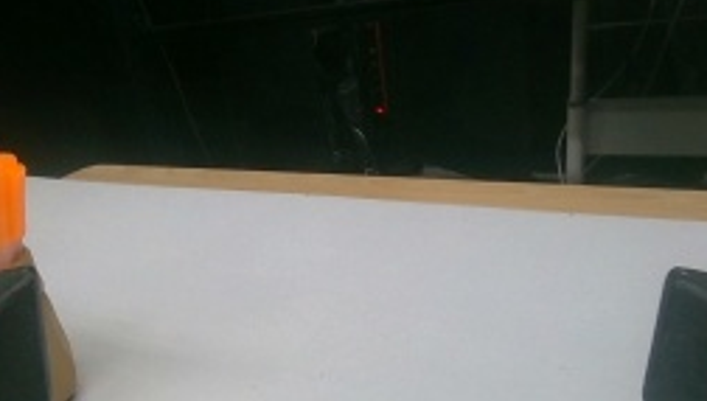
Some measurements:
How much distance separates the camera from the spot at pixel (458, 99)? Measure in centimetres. 204.9cm
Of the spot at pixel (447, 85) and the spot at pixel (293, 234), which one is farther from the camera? the spot at pixel (447, 85)
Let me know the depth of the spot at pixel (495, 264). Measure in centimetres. 35.7cm
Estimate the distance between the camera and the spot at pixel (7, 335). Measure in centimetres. 6.7cm
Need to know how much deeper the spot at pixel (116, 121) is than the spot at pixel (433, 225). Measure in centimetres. 112.3cm
